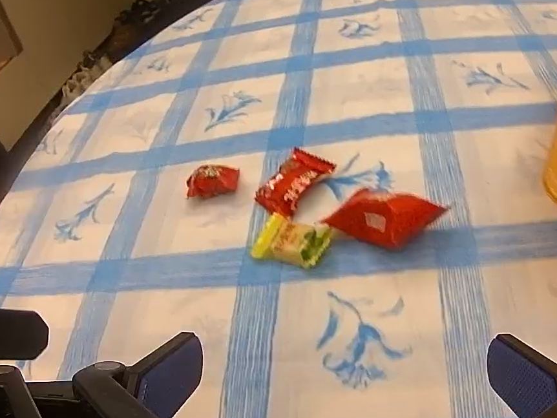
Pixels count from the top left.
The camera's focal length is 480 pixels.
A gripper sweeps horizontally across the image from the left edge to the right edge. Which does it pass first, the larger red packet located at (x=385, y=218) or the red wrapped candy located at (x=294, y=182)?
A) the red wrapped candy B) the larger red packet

A) the red wrapped candy

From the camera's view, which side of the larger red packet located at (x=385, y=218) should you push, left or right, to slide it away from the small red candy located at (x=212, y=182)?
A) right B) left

B) left

